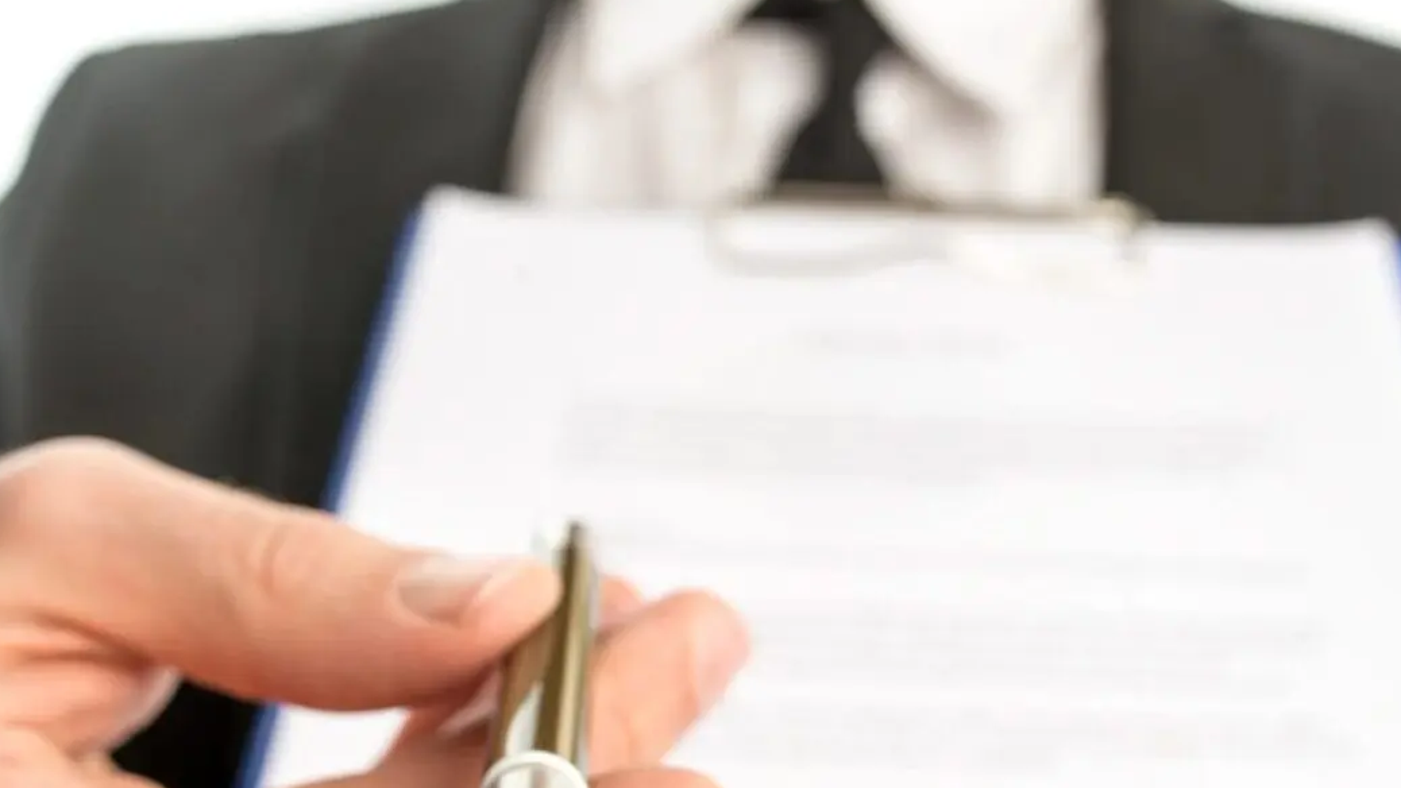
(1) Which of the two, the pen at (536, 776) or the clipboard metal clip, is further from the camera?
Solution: The clipboard metal clip.
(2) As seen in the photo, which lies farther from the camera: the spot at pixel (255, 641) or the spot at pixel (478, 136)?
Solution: The spot at pixel (478, 136).
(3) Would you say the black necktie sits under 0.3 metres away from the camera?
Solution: No.
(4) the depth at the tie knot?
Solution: ~0.54 metres.
